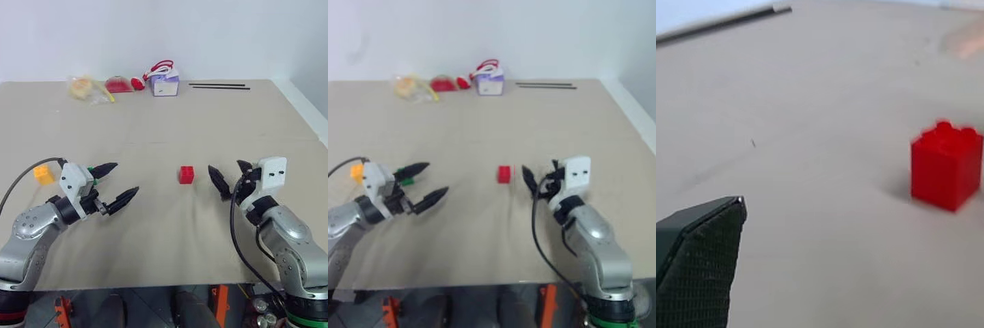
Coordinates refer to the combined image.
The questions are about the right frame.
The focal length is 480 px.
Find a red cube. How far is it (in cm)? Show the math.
Pixel: (948, 164)
Opposite edges: (947, 121), (947, 210)
Size in pixels = 210 - 121 = 89 px
Real size: about 4.9 cm
Depth = focal length * real size / size in pixels = 480 * 4.9 / 89 = 26.4 cm
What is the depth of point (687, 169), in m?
0.32
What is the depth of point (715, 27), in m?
0.68
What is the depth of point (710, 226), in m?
0.08
